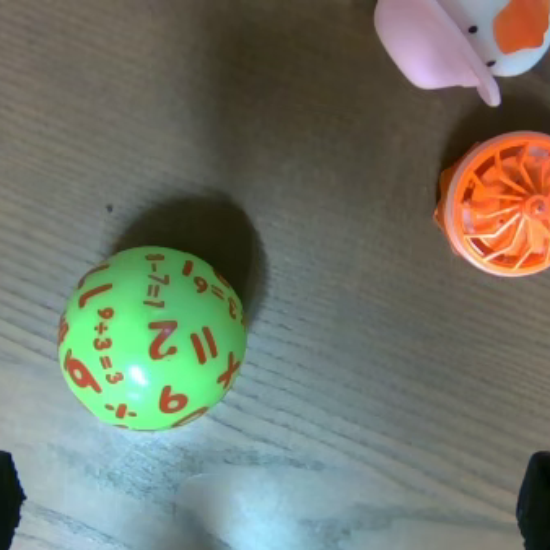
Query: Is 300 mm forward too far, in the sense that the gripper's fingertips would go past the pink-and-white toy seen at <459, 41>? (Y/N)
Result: Y
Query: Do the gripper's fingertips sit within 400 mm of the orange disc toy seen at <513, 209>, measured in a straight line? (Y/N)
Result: Y
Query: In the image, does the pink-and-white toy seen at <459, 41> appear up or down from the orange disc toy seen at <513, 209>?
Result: up
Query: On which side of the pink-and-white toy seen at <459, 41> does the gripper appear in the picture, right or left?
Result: left
